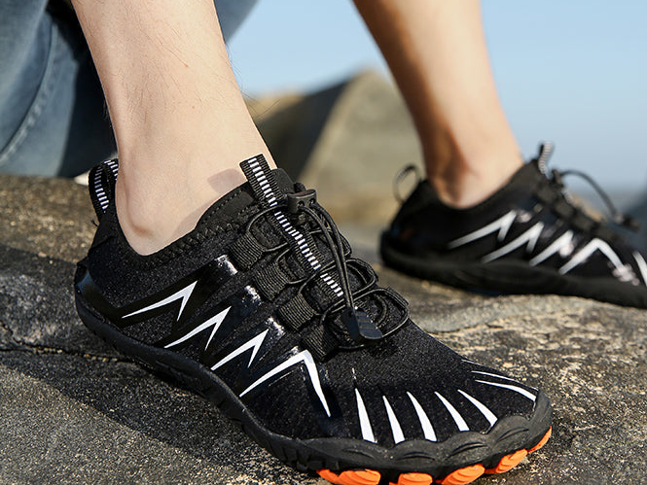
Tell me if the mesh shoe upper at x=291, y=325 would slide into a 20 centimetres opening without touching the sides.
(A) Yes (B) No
(A) Yes
